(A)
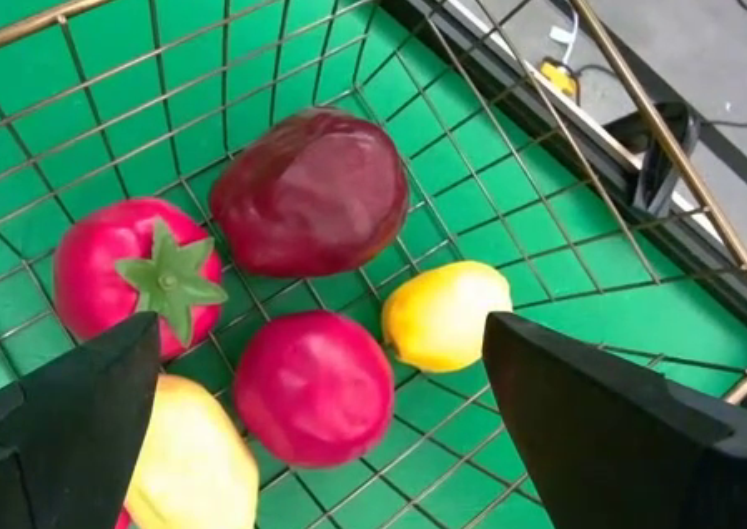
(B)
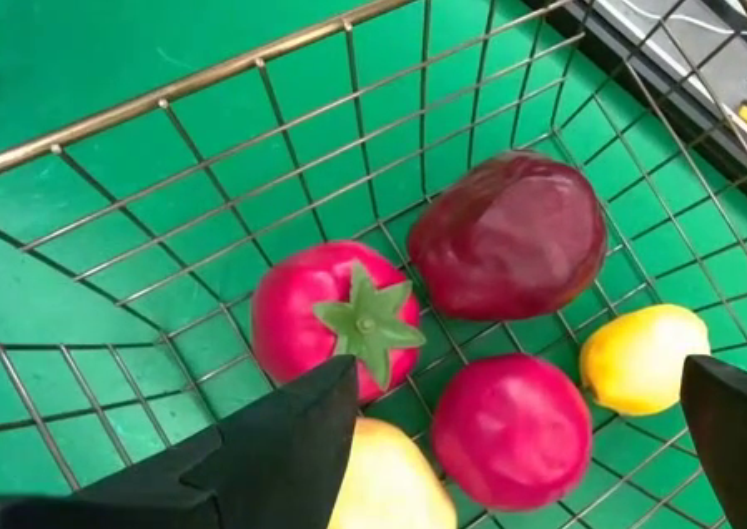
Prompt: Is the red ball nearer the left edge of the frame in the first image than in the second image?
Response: yes

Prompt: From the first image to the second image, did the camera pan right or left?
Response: left

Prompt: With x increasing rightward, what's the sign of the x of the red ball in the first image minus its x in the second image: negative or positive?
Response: negative

